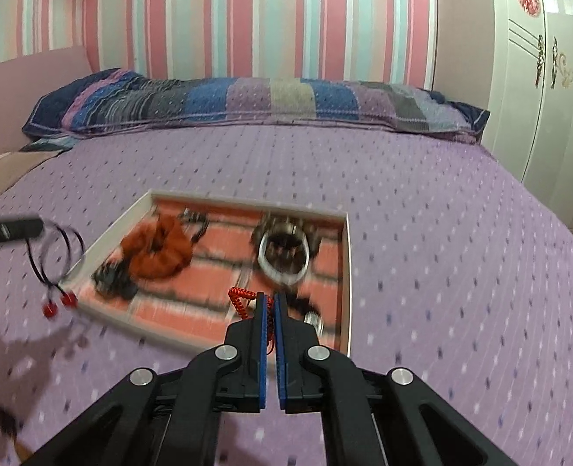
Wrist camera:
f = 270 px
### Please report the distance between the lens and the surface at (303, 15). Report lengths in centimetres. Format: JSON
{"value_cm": 117.1}

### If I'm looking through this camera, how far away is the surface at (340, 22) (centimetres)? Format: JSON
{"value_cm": 118.6}

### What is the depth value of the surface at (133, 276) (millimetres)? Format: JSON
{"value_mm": 295}

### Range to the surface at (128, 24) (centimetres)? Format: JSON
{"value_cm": 111.3}

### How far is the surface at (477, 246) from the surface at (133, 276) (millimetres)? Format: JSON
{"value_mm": 536}

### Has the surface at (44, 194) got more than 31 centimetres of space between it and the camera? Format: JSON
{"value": true}

